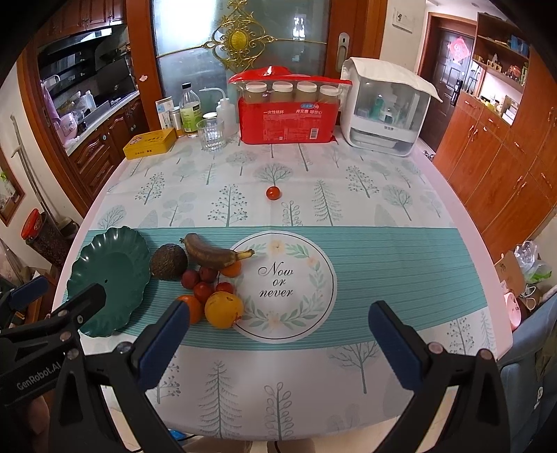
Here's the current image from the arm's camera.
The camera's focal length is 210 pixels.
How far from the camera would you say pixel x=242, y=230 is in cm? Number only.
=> 40.5
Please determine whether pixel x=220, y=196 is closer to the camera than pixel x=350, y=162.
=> yes
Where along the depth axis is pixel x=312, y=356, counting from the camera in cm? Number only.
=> 27.7
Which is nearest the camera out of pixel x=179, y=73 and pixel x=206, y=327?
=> pixel x=206, y=327
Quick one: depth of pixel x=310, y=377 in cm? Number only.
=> 25.8
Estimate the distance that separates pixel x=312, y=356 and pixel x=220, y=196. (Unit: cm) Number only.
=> 37.3
